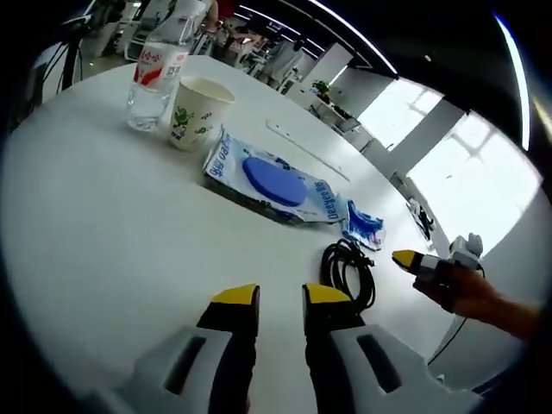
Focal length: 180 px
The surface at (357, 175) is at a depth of 0.62 metres.
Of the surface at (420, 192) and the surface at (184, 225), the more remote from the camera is the surface at (420, 192).
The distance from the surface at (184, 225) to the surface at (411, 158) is 3.20 metres.
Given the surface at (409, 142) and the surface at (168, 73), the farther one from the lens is the surface at (409, 142).
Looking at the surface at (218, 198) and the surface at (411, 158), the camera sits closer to the surface at (218, 198).
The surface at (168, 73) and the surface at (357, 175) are 0.64 metres apart.
